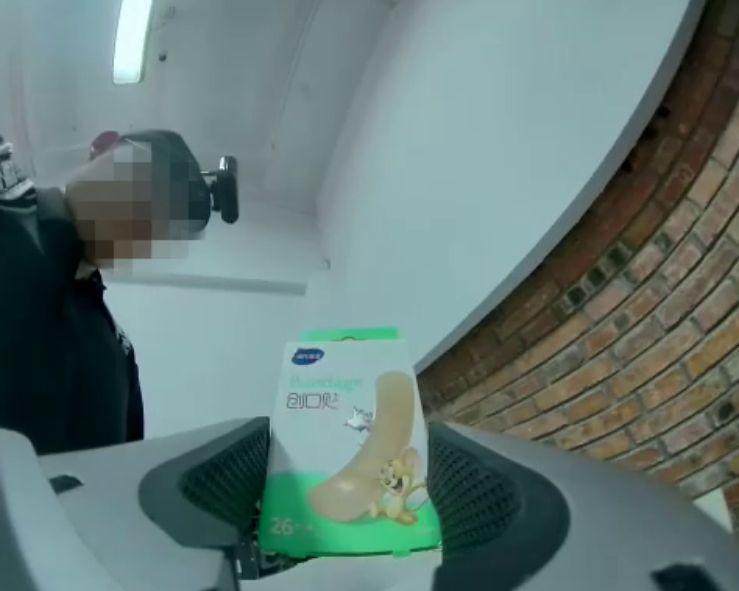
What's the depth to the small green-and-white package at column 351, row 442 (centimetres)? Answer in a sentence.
The range from the camera to the small green-and-white package at column 351, row 442 is 8.9 centimetres.
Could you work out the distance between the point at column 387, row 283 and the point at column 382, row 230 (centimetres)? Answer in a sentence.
The point at column 382, row 230 lies at a distance from the point at column 387, row 283 of about 24.5 centimetres.
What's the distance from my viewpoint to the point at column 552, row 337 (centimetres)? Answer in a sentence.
From the viewpoint of this photo, the point at column 552, row 337 is 52.9 centimetres away.
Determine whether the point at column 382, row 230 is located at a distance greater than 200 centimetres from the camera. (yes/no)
No.
